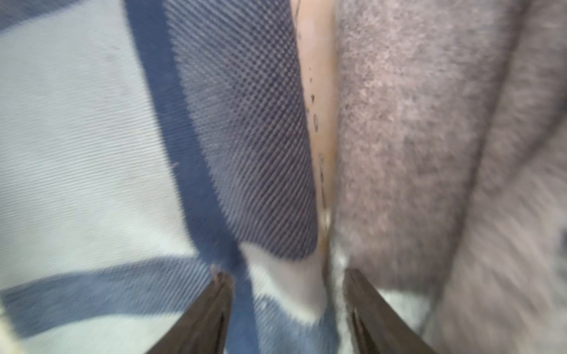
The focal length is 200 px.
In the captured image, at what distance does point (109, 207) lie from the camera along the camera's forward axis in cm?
10.2

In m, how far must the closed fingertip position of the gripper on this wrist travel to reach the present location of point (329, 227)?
0.036

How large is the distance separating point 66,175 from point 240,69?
103mm

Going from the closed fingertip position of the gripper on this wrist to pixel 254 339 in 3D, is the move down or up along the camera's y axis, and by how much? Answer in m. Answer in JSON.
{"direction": "down", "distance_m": 0.036}

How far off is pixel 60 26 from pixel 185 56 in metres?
0.062

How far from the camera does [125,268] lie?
10.7cm

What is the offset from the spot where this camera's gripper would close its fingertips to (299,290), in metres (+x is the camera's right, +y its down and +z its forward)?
(0.008, 0.002, 0.003)

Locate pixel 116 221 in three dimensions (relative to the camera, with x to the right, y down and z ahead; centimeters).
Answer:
(-8.6, 2.2, 10.3)

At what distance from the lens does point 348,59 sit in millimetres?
87

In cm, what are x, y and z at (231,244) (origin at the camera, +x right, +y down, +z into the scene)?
(-2.6, 3.3, 10.2)

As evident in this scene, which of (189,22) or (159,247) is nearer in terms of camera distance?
(189,22)

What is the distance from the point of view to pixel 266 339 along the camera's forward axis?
11.1 centimetres

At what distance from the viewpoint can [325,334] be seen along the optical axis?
0.336 feet

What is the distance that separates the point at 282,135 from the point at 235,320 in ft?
0.324

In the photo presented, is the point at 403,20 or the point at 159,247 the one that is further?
the point at 159,247

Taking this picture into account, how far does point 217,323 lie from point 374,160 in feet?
0.301

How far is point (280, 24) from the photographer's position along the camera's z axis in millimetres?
83

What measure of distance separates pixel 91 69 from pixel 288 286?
13.3 cm

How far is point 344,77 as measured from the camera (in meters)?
0.088

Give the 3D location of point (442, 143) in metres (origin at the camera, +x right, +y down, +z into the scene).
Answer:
(0.065, -0.012, 0.080)

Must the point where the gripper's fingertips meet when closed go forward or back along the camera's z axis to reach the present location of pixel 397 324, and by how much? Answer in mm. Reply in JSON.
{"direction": "back", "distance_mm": 33}

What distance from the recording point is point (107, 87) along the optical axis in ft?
0.299

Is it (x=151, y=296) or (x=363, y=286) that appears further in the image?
(x=151, y=296)

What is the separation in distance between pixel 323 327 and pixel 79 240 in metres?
0.137

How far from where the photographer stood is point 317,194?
0.323 feet
